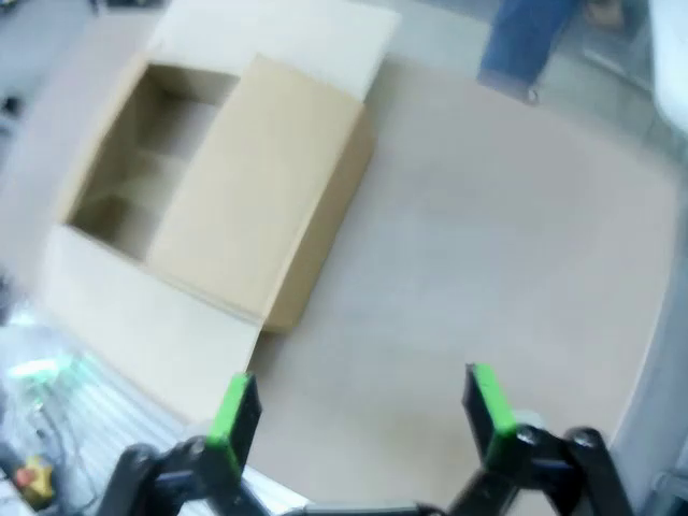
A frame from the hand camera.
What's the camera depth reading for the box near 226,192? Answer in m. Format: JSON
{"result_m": 0.338}
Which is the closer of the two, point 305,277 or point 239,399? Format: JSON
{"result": "point 239,399"}
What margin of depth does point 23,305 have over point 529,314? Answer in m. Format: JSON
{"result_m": 0.288}
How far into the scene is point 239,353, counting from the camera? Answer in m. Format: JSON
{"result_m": 0.353}
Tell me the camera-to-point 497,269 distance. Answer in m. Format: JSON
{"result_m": 0.417}
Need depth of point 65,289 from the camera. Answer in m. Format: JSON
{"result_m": 0.413}
